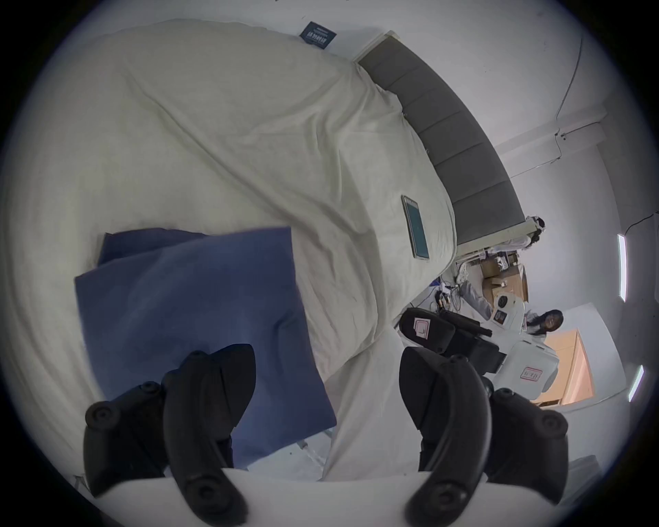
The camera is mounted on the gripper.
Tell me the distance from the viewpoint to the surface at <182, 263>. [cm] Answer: ~14.4 centimeters
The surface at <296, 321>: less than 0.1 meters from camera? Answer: no
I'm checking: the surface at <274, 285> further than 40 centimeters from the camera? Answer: no
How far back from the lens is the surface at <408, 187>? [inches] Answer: ~19.4 inches
